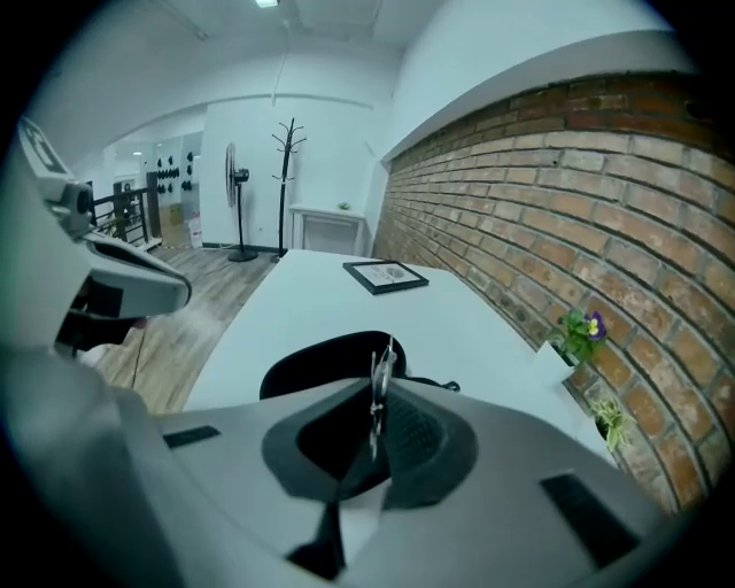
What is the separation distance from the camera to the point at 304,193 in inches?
76.45

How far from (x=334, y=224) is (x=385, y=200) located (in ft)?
2.408

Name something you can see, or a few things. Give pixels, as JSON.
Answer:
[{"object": "glasses", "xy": [378, 396]}]

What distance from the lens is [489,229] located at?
0.485 m

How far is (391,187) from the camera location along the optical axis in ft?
5.752

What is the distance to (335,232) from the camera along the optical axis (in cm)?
225.9

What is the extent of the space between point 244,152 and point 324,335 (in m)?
2.760

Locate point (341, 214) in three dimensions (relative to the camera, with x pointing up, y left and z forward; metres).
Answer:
(0.821, 0.328, 1.703)

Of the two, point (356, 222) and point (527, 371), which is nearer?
point (527, 371)

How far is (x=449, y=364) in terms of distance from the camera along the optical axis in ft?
0.789

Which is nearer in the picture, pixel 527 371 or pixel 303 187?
pixel 527 371

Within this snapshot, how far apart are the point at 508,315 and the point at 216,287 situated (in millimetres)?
2146

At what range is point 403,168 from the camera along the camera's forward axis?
1390mm

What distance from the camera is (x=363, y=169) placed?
1.903m

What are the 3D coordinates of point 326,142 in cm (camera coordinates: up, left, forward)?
(181.9, 56.3, 168.1)

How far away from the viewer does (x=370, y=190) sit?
79.15 inches

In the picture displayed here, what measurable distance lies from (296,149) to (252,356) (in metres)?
2.480

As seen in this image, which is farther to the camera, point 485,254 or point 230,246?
point 230,246
